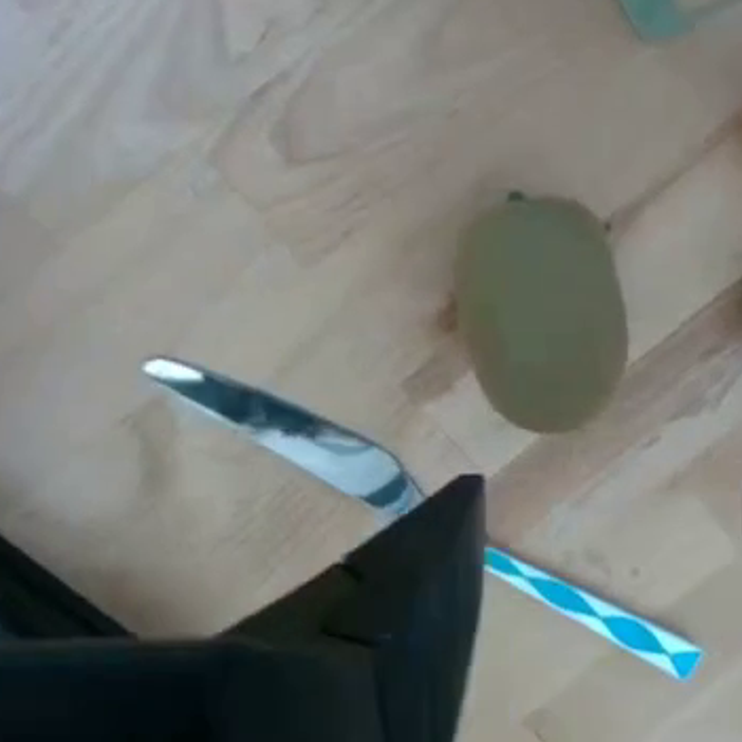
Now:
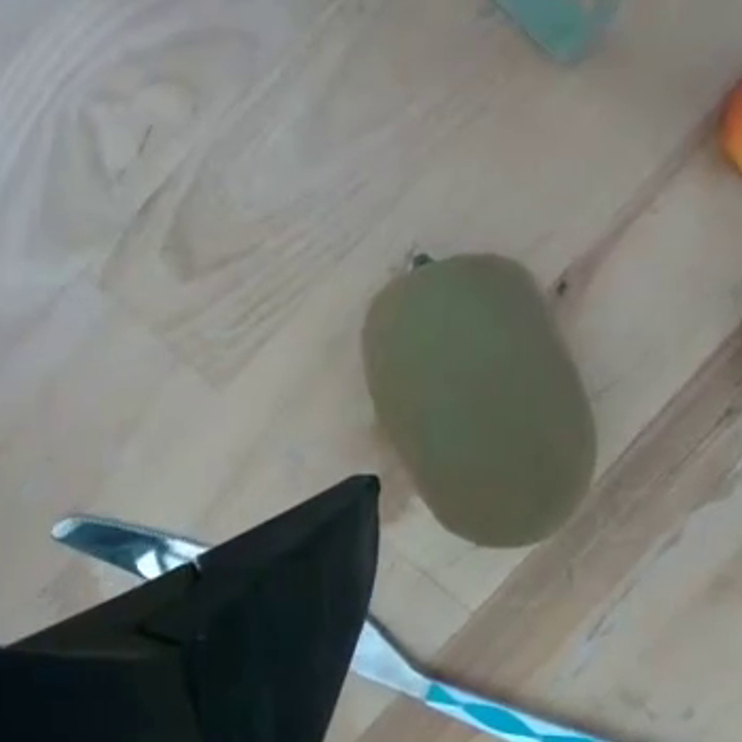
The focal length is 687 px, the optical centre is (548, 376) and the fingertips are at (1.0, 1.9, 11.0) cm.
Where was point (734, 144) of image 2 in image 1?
out of view
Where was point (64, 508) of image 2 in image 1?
[154, 350]
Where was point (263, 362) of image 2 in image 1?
[348, 250]
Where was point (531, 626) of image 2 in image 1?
[532, 493]
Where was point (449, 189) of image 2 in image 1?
[530, 128]
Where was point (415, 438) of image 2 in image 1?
[494, 339]
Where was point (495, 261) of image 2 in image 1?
[578, 208]
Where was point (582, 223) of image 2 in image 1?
[633, 177]
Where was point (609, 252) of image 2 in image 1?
[648, 205]
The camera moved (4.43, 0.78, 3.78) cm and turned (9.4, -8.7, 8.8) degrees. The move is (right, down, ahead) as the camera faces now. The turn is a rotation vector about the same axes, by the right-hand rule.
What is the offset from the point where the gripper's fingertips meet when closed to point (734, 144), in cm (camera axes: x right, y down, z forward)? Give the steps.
Match in image 1: out of view, so can't triangulate
Depth by eye ≈ 17.9 cm
Right of the camera = (x - centre x) · depth / focal length = (734 - 548) · 17.9 / 687 = 4.8 cm
Down from the camera = (y - centre y) · depth / focal length = (144 - 376) · 17.9 / 687 = -6.0 cm
Offset = (right, down, depth) - fingertips = (4.8, -6.0, 17.9) - (1.0, 1.9, 11.0) = (3.8, -7.9, 6.9) cm
Between the fingers? no
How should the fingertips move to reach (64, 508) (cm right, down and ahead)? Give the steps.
Match in image 1: (154, 350)
Lens distortion: small
Corrected for the turn = (154, 350) rotated by (-9.4, 8.7, -8.8) degrees = (287, 511)
Parallax in x = 287 - 64 = 223 px
Pixels from centre = 287 - 548 = -261 px
Depth = (focal length · move right - pixels from centre · move ahead) / parallax = (687 · 4.43 - (-261) · 3.78) / 223 = (3043.41 - (-986.58)) / 223 = 4029.99 / 223 = 18.1 cm
Right of the camera = (x - centre x) · depth / focal length = (64 - 548) · 18.1 / 687 = -12.8 cm
Down from the camera = (y - centre y) · depth / focal length = (508 - 376) · 18.1 / 687 = 3.5 cm
Offset = (right, down, depth) - fingertips = (-12.8, 3.5, 18.1) - (1.0, 1.9, 11.0) = (-13.8, 1.6, 7.1) cm
Between the fingers? no
